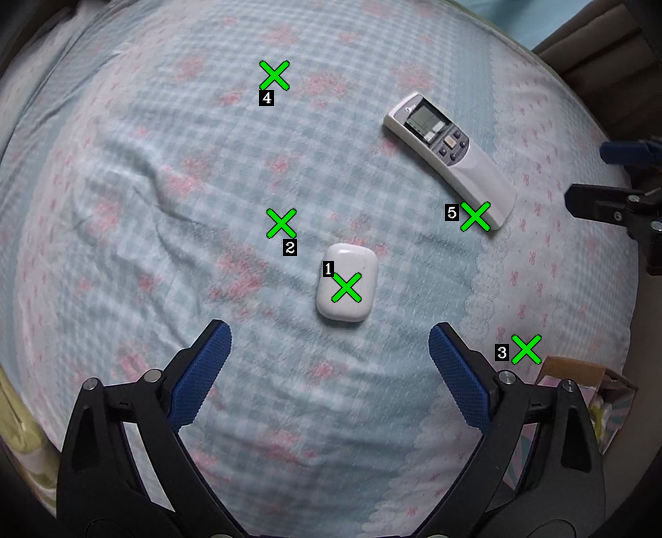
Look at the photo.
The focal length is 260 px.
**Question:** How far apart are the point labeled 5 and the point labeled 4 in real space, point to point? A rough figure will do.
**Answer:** 25 centimeters

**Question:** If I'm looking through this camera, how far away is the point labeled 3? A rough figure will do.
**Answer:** 21 centimeters

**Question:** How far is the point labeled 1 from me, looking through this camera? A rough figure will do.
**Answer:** 19 centimeters

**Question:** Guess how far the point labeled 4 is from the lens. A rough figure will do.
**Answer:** 21 centimeters

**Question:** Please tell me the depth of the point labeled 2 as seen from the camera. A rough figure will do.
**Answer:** 20 centimeters

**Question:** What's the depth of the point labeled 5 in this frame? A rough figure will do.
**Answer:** 22 centimeters

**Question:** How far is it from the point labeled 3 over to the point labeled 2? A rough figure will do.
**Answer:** 29 centimeters

